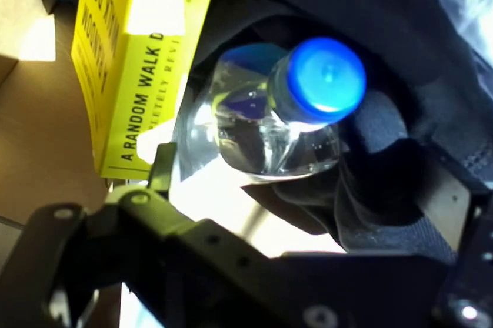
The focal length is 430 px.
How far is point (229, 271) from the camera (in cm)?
8.2
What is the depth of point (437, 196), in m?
0.142
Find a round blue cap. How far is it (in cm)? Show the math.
Position in the image: (325, 66)
Opposite edges: (307, 40), (345, 116)
Span in the image = √((345 − 307)² + (116 − 40)²) = 85 px
Physical span ≈ 3.0 cm
Depth = focal length × physical span / span in the image = 430 × 3.0 / 85 = 15.2 cm
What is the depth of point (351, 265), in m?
0.093
